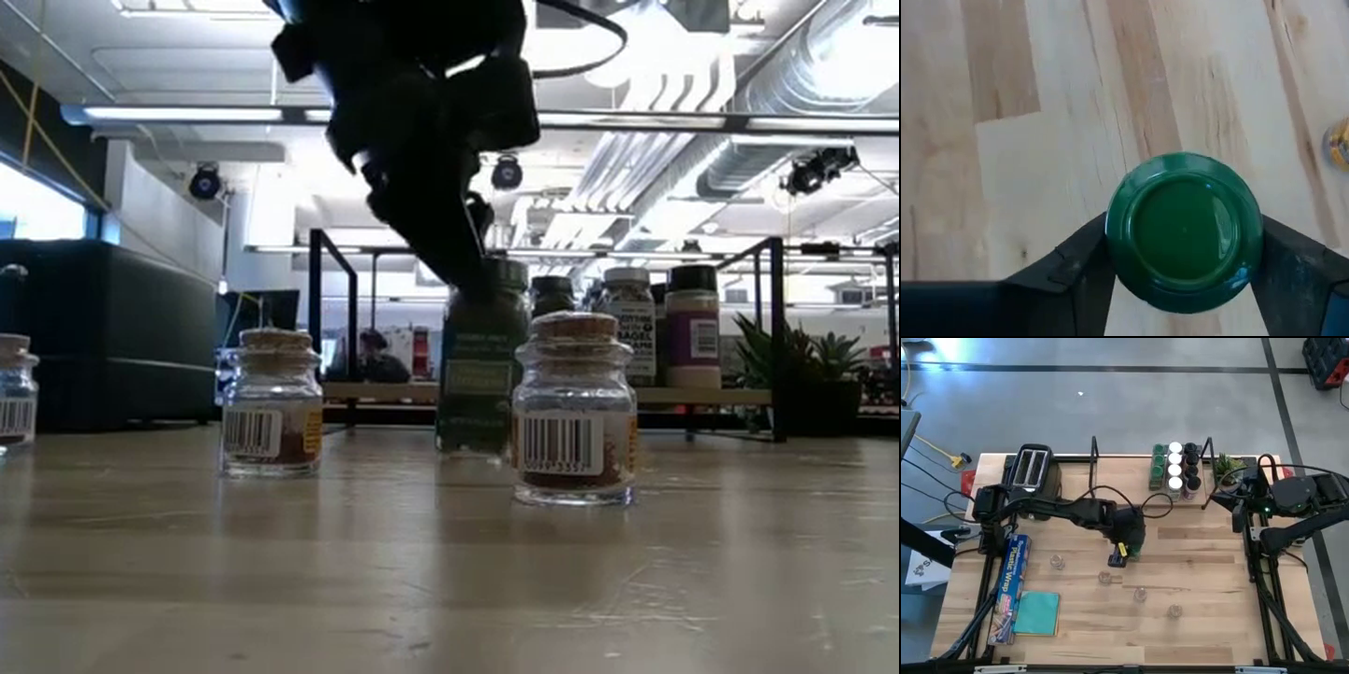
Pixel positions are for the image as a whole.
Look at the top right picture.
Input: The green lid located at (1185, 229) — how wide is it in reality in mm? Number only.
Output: 42
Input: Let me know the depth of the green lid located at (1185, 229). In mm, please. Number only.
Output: 80
